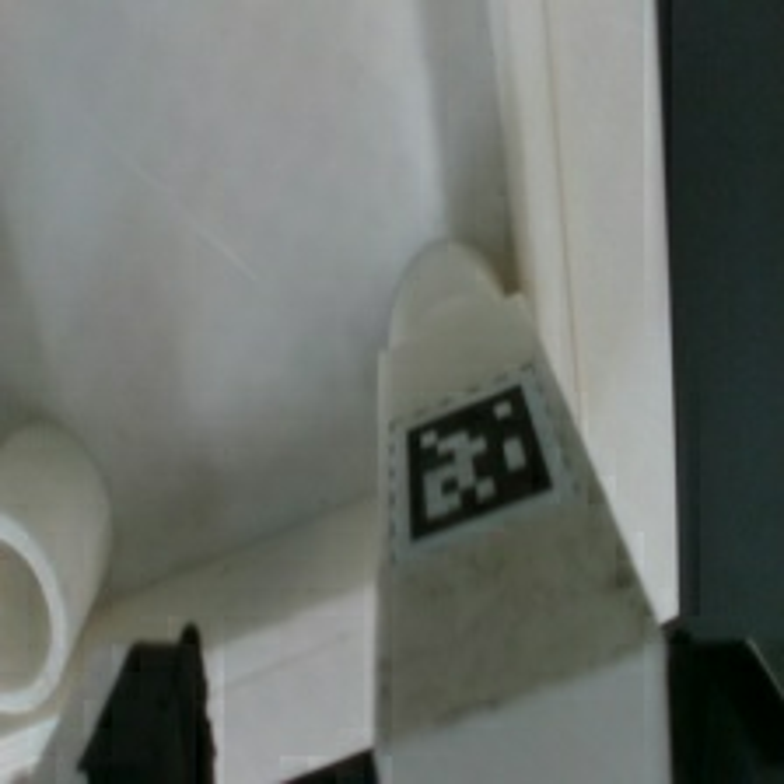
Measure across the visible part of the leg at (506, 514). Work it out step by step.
Real size ≈ 3.3 cm
Opposite edges: (383, 514), (610, 514)
Size in the image = 610 − 383 = 227 px
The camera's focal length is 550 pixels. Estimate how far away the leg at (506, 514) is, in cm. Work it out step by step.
Depth = focal length × real size / size in the image = 550 × 3.3 / 227 = 8.0 cm
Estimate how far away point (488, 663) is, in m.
0.064
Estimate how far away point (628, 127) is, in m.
0.112
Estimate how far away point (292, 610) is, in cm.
13.7
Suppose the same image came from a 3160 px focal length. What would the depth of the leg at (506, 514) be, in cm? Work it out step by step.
Depth = focal length × real size / size in the image = 3160 × 3.3 / 227 = 45.9 cm
